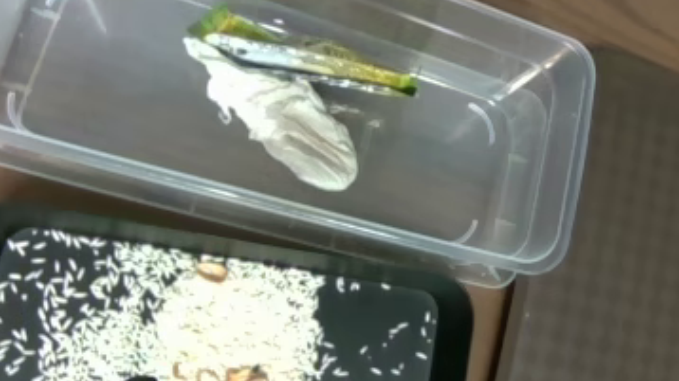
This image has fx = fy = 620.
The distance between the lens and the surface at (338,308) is 15.0 in.
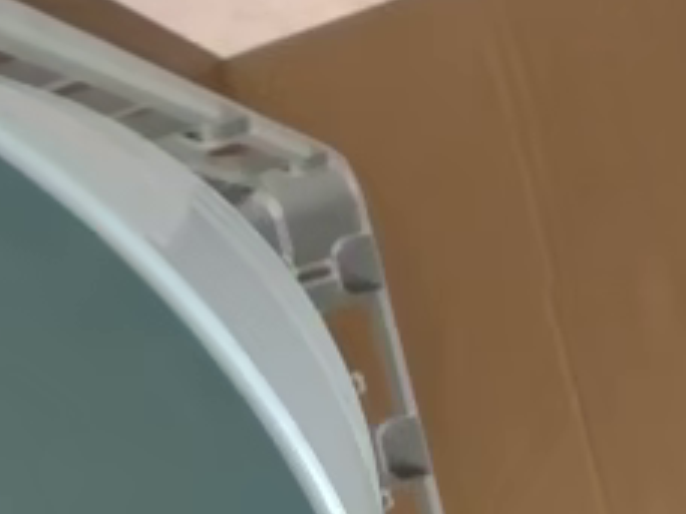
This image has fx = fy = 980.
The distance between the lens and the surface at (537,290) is 22.5 in.
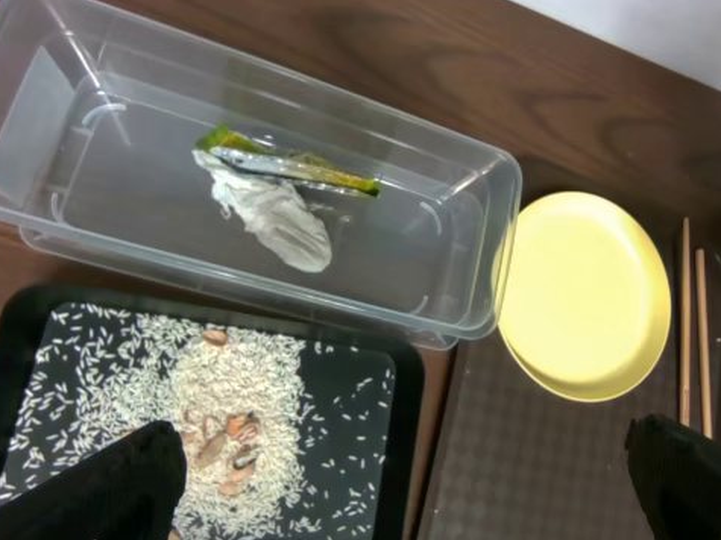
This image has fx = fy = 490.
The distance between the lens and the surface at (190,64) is 13.8 in.
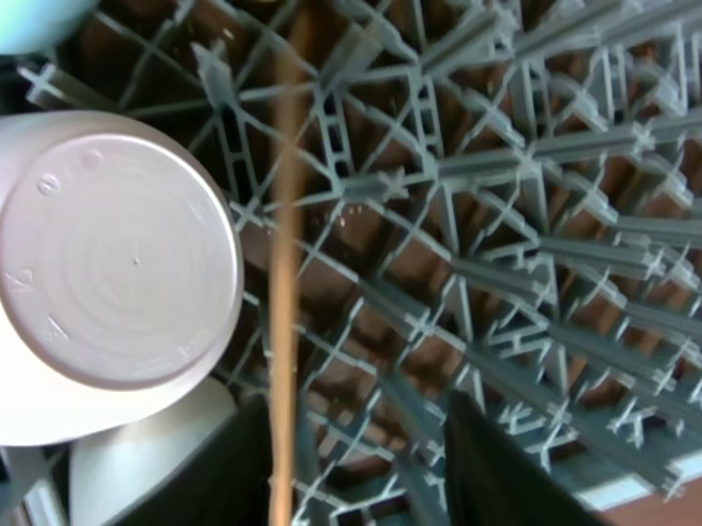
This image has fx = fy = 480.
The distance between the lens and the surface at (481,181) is 10.2 in.
